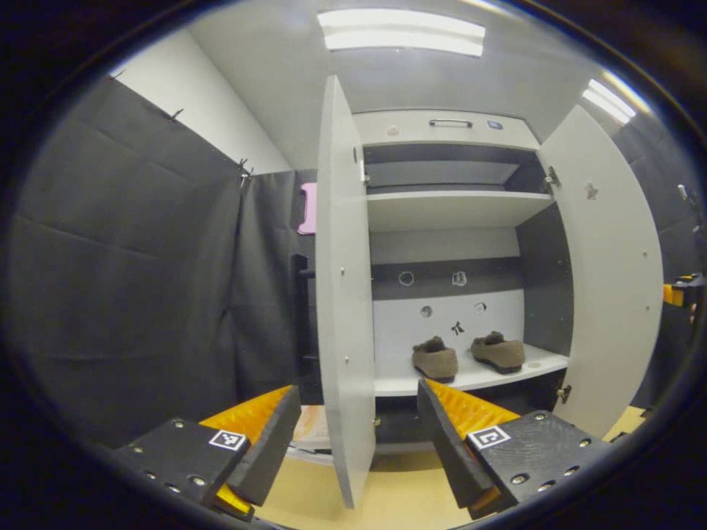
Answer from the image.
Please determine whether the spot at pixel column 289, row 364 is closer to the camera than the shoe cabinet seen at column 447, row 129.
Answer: nope
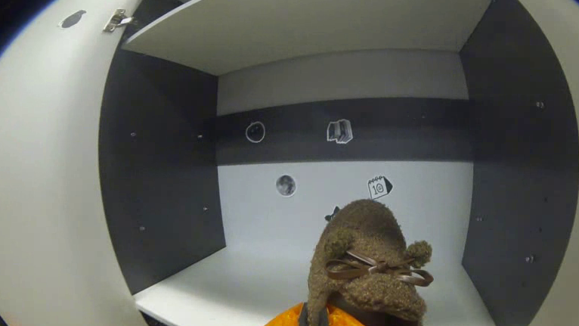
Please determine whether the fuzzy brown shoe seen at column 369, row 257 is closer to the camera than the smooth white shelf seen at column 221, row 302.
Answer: yep
